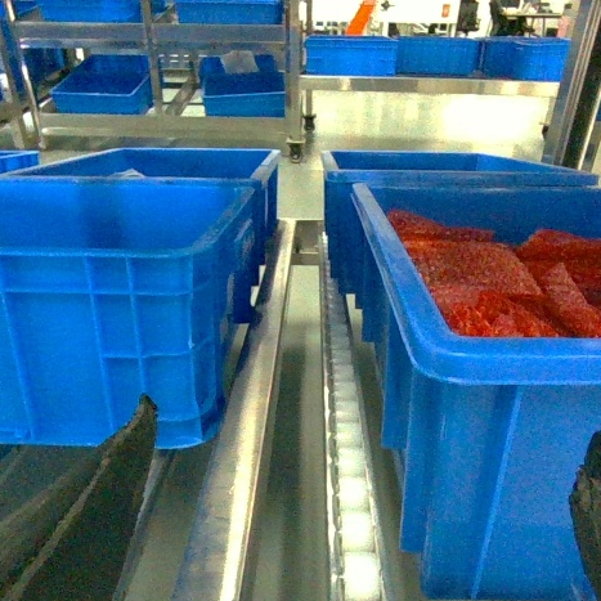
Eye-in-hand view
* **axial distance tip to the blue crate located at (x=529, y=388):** 10.2 centimetres
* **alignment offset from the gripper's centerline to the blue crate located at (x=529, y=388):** 8.6 centimetres right, then 6.7 centimetres down
